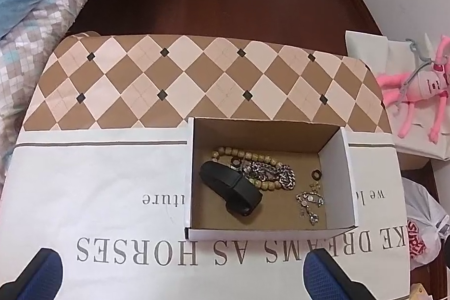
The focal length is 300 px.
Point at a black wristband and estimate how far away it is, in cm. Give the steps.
Location: (229, 186)
Endpoints: (205, 162), (254, 210)
Span in pixels = √((254 - 205)² + (210 - 162)²) = 69 px
Actual span ≈ 7.7 cm
Depth = focal length × actual span / span in pixels = 300 × 7.7 / 69 = 33.5 cm
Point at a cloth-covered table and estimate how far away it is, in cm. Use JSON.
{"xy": [130, 285], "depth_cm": 31.2}
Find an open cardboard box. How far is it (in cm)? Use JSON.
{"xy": [337, 165], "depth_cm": 31.3}
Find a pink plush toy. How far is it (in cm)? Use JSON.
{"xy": [424, 83], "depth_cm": 62.8}
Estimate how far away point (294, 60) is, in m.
0.433
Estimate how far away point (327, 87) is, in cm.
41.4
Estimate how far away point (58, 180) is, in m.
0.362
